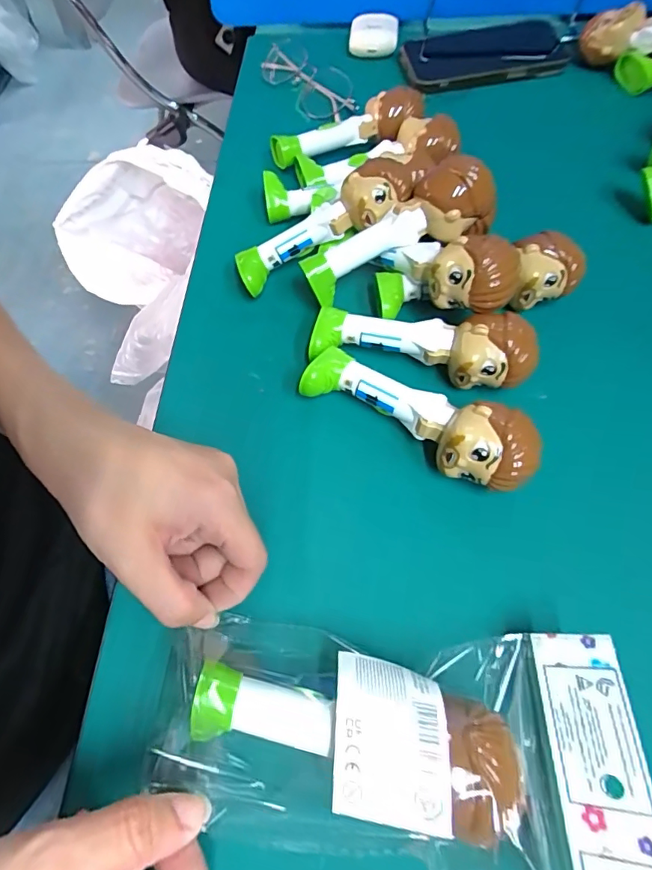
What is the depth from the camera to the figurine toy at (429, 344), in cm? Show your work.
Edge pixels: (307, 346), (538, 355)
Real span across the line of sight ≈ 13.7 cm
Apparent span = √((538 − 307)² + (355 − 346)²) = 231 px
Focal length ≈ 480 px
Distance from the camera = focal length × real span / apparent span = 480 × 13.7 / 231 = 28.5 cm
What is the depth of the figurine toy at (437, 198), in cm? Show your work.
Edge pixels: (302, 272), (494, 182)
Real span across the line of sight ≈ 13.4 cm
Apparent span = √((494 − 302)² + (272 − 182)²) = 212 px
Distance from the camera = focal length × real span / apparent span = 480 × 13.4 / 212 = 30.3 cm
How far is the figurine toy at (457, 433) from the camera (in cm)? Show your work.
Edge pixels: (300, 382), (539, 463)
Real span across the line of sight ≈ 13.8 cm
Apparent span = √((539 − 300)² + (463 − 382)²) = 252 px
Distance from the camera = focal length × real span / apparent span = 480 × 13.8 / 252 = 26.3 cm
